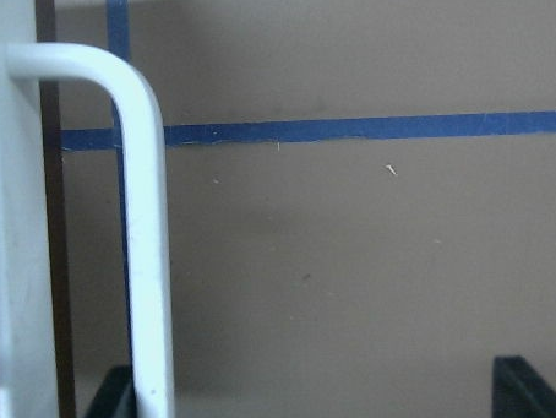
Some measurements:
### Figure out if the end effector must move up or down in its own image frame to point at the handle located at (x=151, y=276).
Up.

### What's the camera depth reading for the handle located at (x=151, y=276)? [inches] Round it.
5 inches.

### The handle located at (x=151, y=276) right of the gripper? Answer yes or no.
No.

